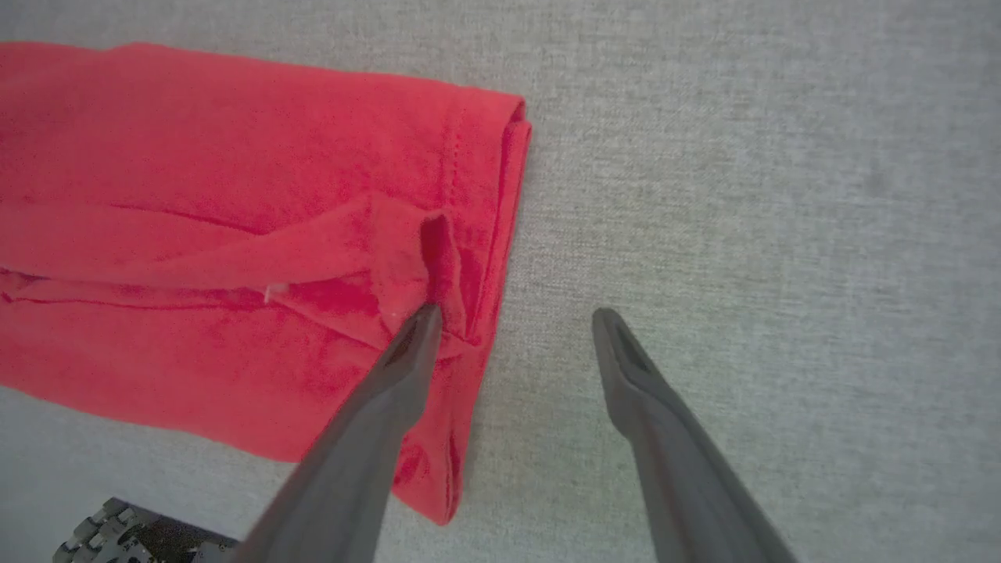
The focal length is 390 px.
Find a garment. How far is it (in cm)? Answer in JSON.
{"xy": [235, 195], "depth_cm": 12.0}
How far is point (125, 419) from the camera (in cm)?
14.5
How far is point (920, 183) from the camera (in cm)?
9.6
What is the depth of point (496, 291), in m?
0.111
